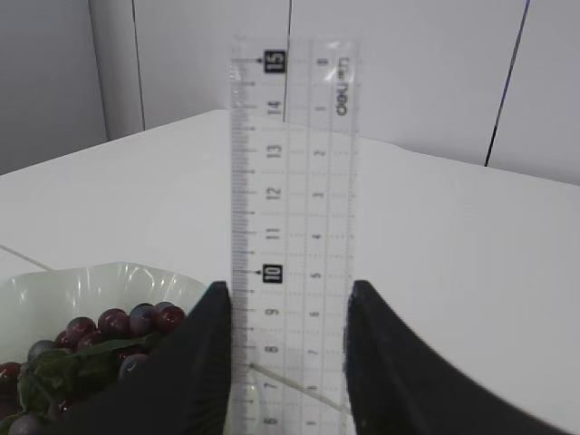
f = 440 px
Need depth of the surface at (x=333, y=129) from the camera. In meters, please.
The camera is 0.103 meters from the surface at (x=333, y=129).
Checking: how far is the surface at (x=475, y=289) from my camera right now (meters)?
Close to 0.434 meters.
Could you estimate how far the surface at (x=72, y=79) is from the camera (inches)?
45.8 inches.
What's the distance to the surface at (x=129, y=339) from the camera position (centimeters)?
That's 28.3 centimeters.
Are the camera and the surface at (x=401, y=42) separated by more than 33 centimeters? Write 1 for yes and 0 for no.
1
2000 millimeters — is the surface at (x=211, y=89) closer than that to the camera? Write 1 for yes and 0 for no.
1
